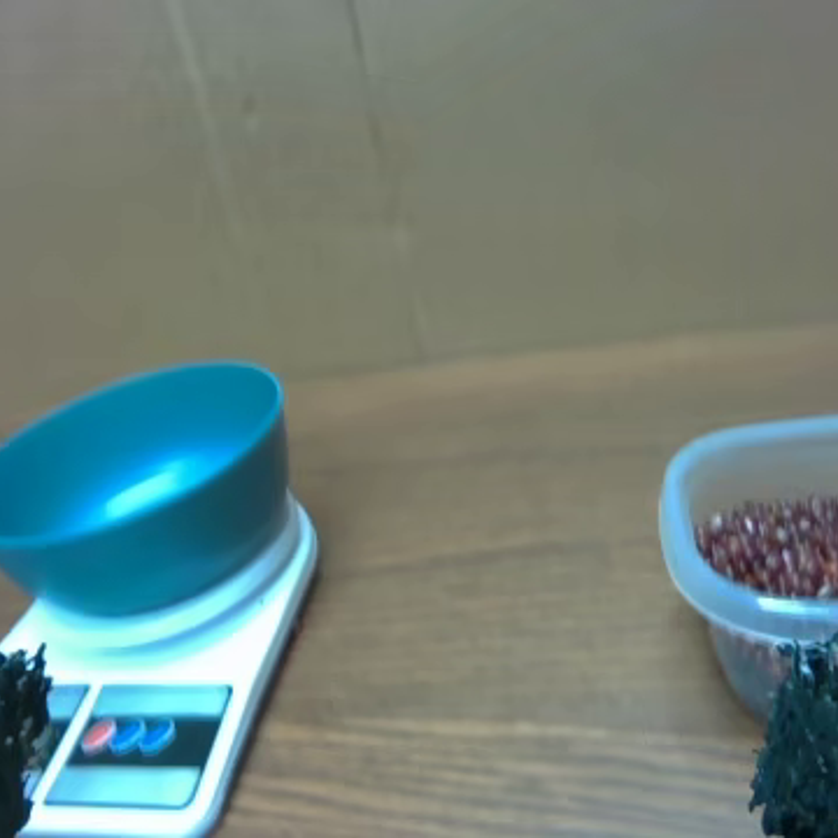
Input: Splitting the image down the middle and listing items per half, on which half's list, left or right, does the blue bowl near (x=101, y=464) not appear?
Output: right
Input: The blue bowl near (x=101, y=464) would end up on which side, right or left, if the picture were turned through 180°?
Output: right
